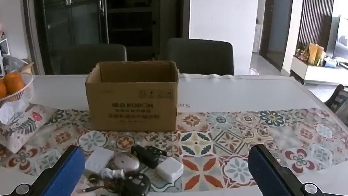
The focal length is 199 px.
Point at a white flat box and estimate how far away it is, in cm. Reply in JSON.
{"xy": [99, 157], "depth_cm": 42.6}
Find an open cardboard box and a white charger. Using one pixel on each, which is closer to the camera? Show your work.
Open cardboard box: pixel (132, 98), depth ≈ 48.1 cm
White charger: pixel (169, 169), depth ≈ 39.0 cm
Depths: 39.0 < 48.1
Closer to the camera: white charger
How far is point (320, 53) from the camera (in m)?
2.054
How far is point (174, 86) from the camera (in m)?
0.469
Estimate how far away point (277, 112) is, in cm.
61.7
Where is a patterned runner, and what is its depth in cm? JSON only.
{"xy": [227, 144], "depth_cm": 49.1}
